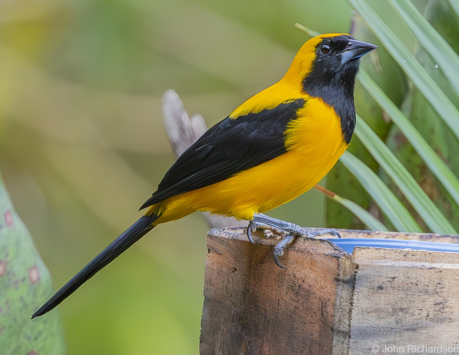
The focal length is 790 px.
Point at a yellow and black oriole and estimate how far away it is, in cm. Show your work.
Pixel: (257, 149)
Edge pixels: (34, 315), (373, 47)
Apparent span = √((373 − 34)² + (315 − 47)²) = 432 px
Real span ≈ 21.5 cm
Depth = focal length × real span ÷ apparent span = 790 × 21.5 ÷ 432 = 39.3 cm
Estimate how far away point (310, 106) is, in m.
0.390
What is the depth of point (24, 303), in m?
0.495
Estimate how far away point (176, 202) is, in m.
0.410
